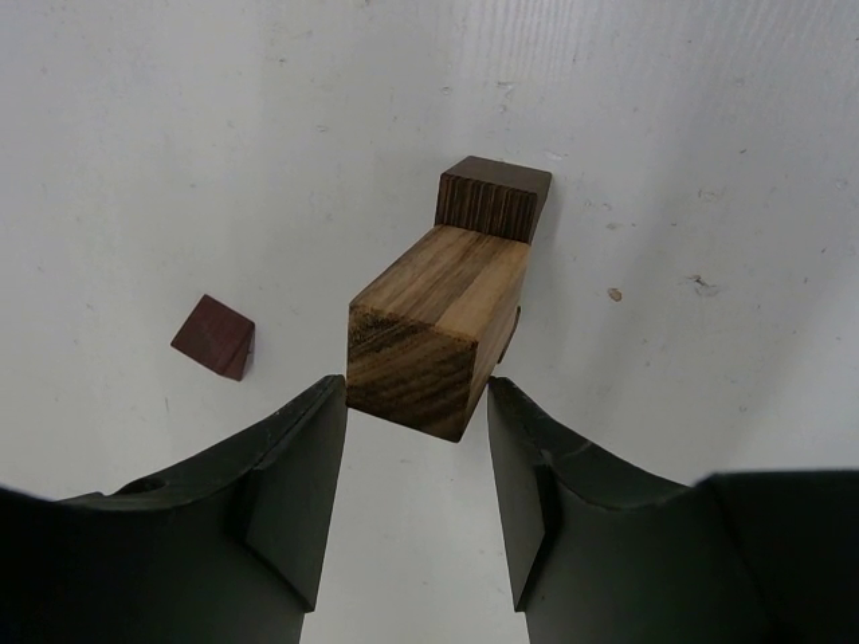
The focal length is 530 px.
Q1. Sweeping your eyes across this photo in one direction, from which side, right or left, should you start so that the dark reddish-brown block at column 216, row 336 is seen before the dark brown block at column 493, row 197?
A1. left

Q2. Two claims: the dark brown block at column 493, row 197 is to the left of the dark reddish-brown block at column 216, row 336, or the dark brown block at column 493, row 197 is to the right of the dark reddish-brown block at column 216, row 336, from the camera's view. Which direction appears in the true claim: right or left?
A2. right

